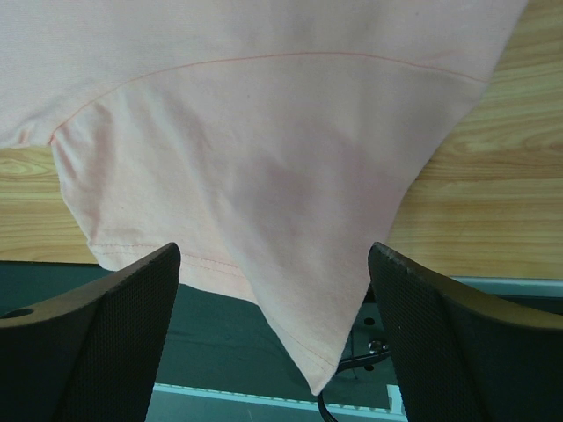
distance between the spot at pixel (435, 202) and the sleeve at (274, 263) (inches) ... 4
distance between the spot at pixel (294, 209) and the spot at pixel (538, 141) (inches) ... 5
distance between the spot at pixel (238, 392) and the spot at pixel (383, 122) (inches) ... 9
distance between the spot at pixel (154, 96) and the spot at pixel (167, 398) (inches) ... 10
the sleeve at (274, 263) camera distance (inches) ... 8
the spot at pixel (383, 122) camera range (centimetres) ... 16
